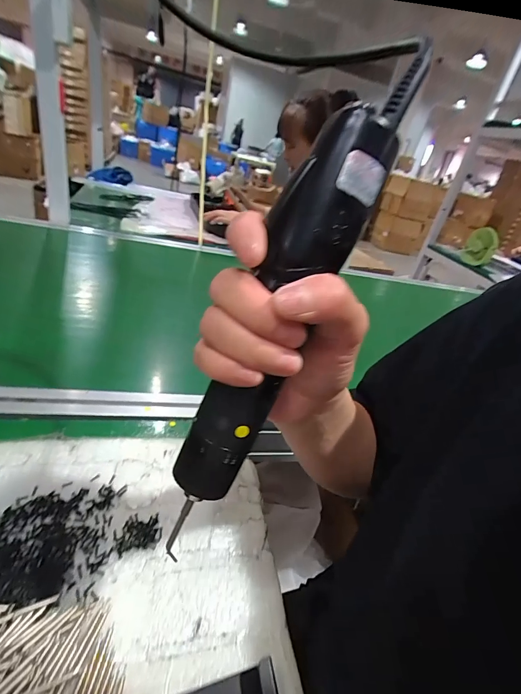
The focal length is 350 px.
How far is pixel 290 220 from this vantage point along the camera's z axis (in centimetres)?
16.1

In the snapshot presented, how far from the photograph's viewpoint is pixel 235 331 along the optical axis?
15.6 cm

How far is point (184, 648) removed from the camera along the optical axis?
222mm

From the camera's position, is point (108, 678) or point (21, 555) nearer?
point (108, 678)

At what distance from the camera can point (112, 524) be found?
27.6 centimetres

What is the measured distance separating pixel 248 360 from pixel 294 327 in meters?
0.025

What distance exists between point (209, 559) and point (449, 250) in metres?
2.013

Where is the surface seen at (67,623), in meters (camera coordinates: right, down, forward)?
(-0.121, 0.173, 0.218)

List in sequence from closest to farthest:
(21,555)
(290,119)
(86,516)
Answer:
(21,555) → (86,516) → (290,119)

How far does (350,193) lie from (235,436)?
12.3 centimetres

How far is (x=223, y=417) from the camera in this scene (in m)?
0.169

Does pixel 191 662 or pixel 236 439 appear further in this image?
pixel 191 662

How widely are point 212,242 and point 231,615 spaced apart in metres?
0.926

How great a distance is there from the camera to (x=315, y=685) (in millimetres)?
286

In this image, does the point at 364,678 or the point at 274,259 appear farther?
the point at 364,678

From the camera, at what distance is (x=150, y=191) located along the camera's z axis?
4.454 ft

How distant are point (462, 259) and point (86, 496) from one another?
1.921 meters

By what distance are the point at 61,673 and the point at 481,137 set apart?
223.5 cm

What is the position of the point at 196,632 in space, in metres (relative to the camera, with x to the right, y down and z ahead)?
(-0.042, 0.188, 0.230)

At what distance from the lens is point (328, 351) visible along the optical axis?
0.174 m

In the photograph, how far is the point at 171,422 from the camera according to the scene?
1.287ft

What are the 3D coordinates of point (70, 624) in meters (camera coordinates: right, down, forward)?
(-0.119, 0.174, 0.218)

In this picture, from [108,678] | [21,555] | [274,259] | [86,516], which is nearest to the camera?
[274,259]
